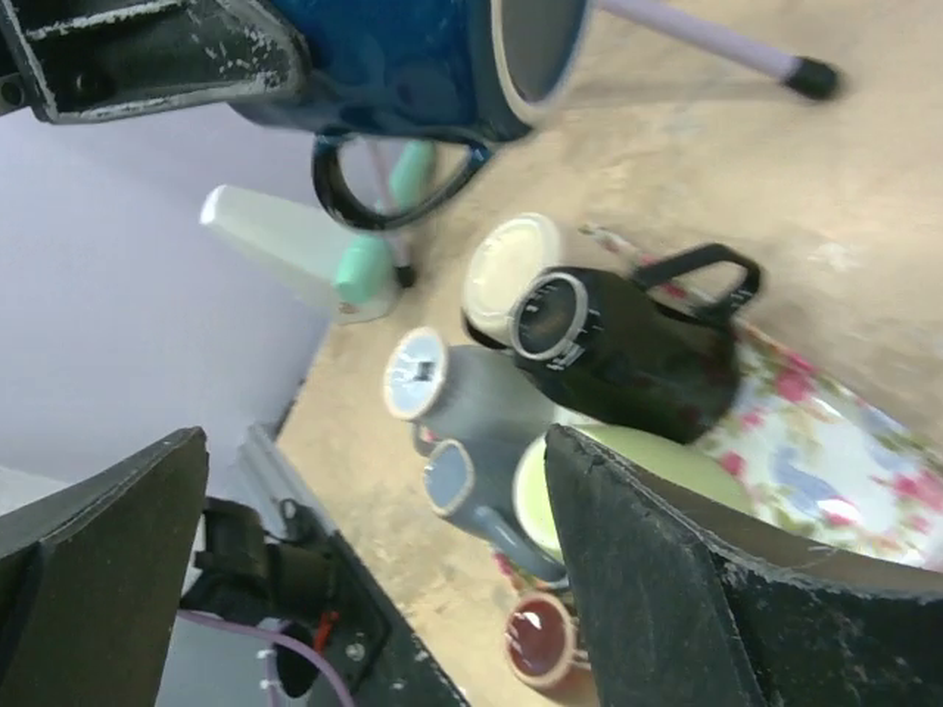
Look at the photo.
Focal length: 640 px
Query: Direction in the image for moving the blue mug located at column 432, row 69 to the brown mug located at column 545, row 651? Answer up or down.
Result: down
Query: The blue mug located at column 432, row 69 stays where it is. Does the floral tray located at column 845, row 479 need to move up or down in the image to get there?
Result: up
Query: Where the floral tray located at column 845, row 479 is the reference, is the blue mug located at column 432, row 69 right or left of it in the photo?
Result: left
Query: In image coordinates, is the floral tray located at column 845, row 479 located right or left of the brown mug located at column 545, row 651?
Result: right
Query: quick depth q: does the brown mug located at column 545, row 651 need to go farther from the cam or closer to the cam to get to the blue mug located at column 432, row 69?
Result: closer
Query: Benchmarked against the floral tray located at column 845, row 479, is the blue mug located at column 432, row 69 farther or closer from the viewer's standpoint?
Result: closer
